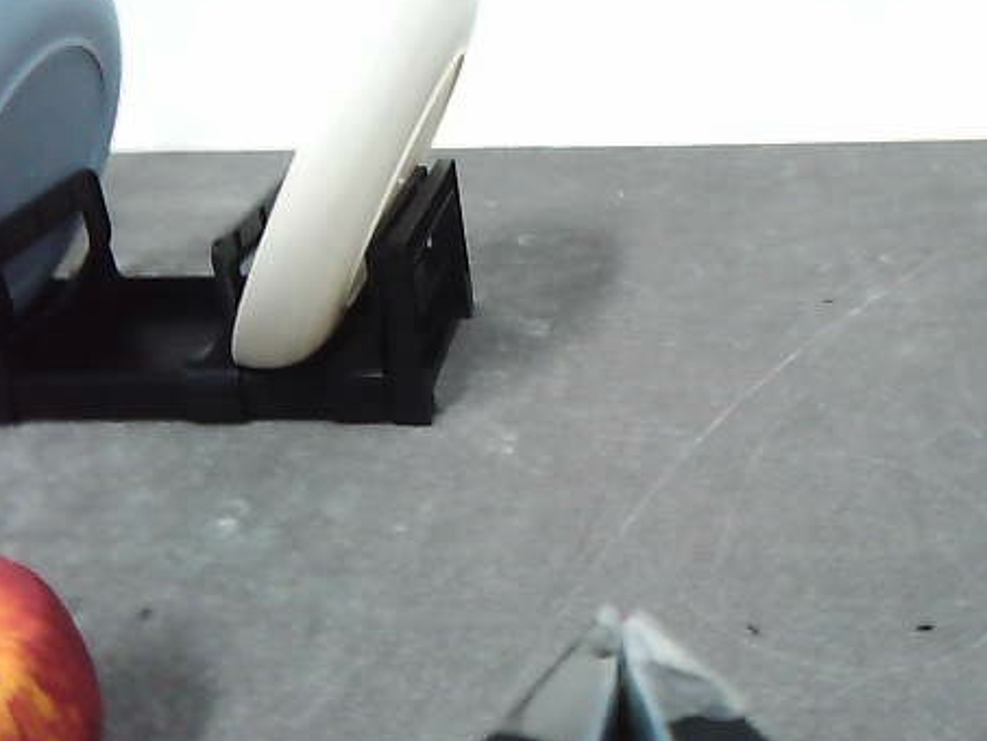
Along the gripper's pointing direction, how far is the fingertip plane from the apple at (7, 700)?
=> 72 millimetres in the pointing direction.
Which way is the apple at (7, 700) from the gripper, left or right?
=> Looks like left.
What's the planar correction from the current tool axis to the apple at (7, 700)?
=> Move 138 millimetres to the left and 60 millimetres down.
